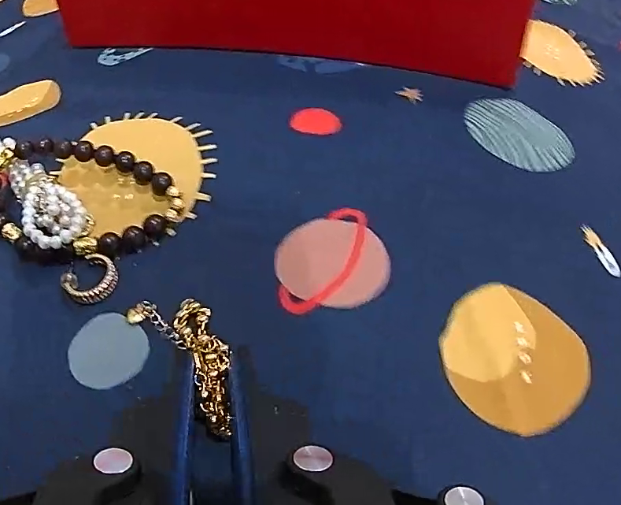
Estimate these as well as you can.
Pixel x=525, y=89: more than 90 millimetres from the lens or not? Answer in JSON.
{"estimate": true}

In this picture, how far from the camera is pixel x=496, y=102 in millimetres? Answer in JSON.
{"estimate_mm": 205}

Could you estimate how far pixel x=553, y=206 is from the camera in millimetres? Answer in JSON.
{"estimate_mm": 167}

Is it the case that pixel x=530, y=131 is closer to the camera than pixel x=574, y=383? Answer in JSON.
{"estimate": false}

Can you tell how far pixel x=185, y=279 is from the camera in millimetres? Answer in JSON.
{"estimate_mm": 146}

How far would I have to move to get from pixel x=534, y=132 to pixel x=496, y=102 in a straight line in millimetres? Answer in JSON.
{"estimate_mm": 24}

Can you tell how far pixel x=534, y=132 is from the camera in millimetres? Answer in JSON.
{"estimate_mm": 192}

